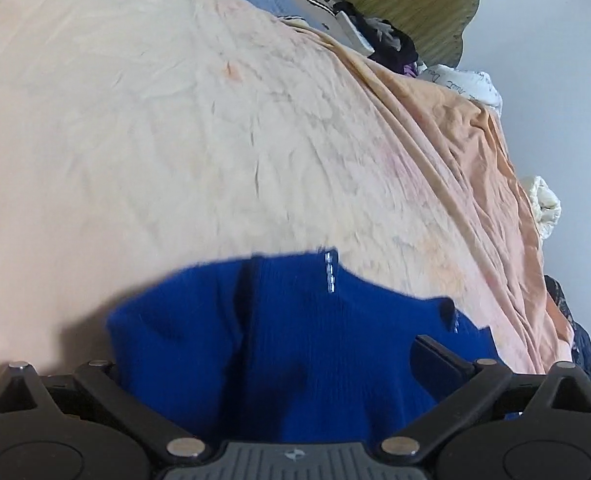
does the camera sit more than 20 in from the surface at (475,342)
Nope

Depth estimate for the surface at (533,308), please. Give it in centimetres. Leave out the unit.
59.7

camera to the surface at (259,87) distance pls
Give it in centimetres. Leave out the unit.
29.2

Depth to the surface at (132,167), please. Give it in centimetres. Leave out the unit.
16.3

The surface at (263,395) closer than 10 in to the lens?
Yep

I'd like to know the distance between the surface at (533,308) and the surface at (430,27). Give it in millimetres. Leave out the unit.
1534

